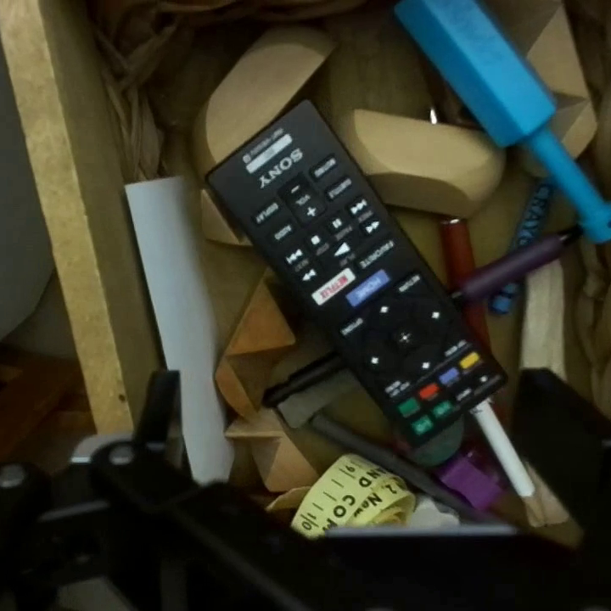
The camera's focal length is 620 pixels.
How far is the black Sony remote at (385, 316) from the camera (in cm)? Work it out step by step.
Real span ≈ 12.3 cm
Edges: (252, 137), (461, 418)
Span in pixels = √((461 − 252)² + (418 − 137)²) = 350 px
Distance = focal length × real span / span in pixels = 620 × 12.3 / 350 = 21.8 cm
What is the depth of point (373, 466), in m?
0.27
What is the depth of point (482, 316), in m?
0.26
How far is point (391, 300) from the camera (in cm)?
21.5
